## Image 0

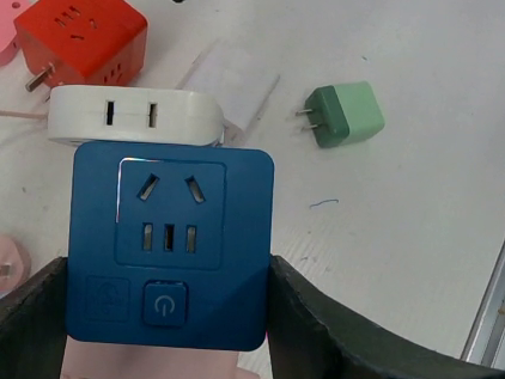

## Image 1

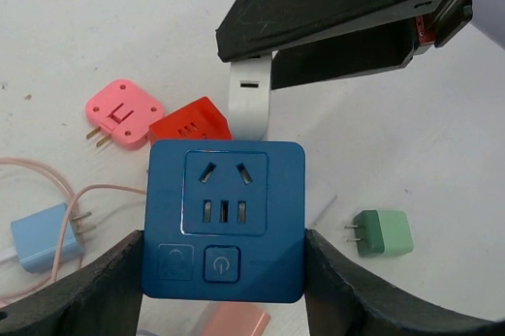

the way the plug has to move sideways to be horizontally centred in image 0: right.
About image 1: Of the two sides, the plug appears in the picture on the left.
